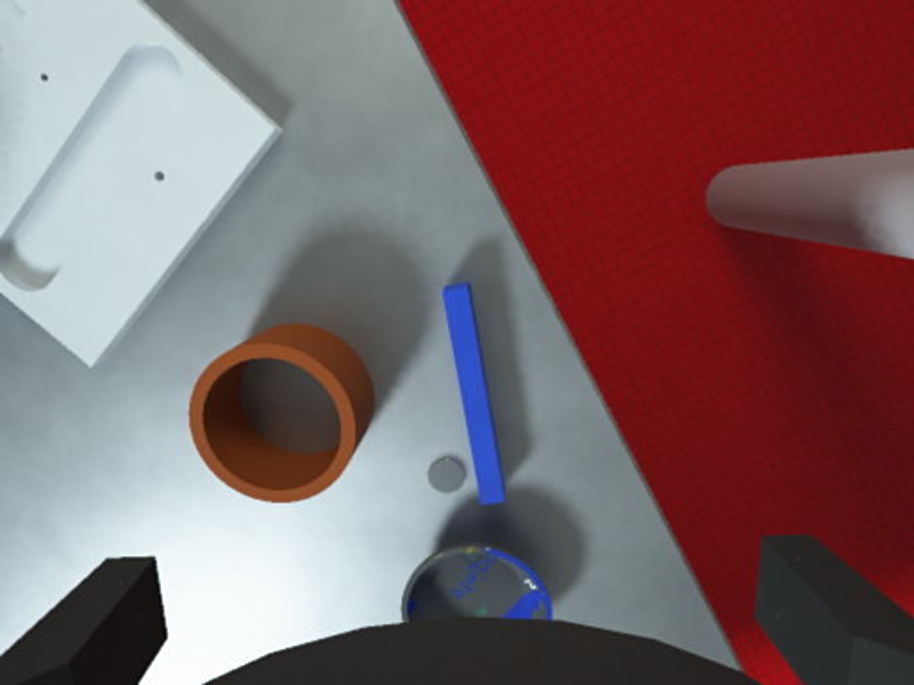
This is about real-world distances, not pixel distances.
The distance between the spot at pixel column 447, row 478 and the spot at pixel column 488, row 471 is 35 mm.
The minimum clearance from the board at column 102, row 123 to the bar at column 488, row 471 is 123 mm.
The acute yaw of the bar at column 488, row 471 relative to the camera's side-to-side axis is 80 degrees.
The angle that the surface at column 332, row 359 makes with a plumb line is 0 degrees.
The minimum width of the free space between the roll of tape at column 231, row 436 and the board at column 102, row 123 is 59 mm.
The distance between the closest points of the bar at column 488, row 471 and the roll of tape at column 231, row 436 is 54 mm.
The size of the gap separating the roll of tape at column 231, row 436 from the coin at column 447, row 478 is 44 mm.
